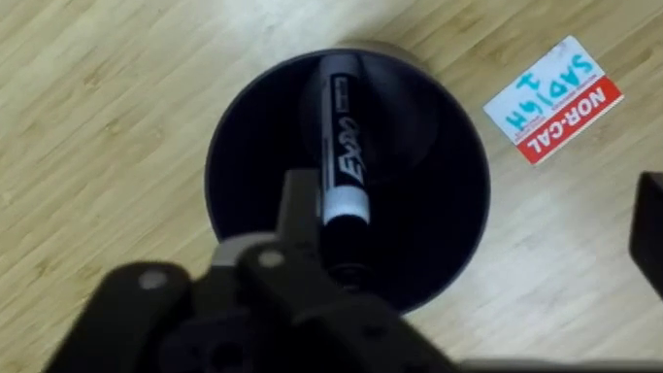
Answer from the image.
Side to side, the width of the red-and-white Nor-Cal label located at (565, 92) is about 5.1 centimeters.
